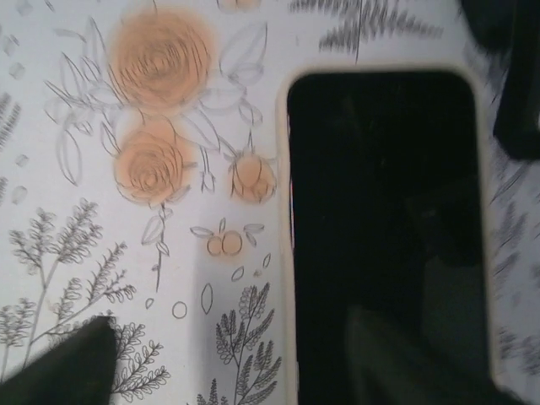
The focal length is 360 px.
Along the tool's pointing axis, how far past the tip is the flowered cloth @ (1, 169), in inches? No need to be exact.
2 inches
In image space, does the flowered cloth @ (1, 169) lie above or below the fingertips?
Above
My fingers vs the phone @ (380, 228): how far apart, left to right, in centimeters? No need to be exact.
Right by 5 centimeters
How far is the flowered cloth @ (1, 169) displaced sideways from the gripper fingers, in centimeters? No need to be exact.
Left by 9 centimeters
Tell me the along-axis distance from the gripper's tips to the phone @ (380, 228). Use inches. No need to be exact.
2 inches
